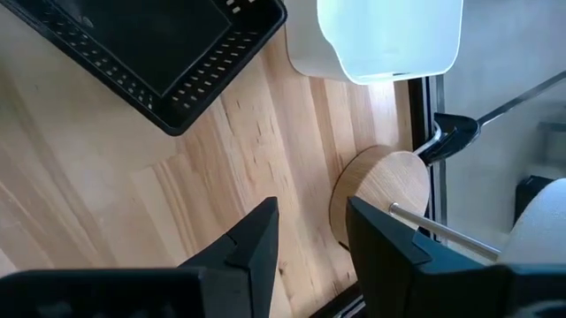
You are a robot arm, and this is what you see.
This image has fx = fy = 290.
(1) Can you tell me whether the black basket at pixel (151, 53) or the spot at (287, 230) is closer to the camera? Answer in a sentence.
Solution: Out of the black basket at pixel (151, 53) and the spot at (287, 230), closest to the camera is the black basket at pixel (151, 53).
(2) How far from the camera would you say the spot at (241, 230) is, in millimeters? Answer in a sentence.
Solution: The camera sees the spot at (241, 230) at a depth of 75 mm.
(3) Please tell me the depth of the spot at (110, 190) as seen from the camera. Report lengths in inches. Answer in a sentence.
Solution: The spot at (110, 190) is at a depth of 8.6 in.
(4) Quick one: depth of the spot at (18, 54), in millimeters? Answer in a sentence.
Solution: From where the picture was taken, the spot at (18, 54) is about 175 mm away.
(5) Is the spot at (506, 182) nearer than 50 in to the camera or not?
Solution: No.
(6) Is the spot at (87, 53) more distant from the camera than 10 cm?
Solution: Yes.
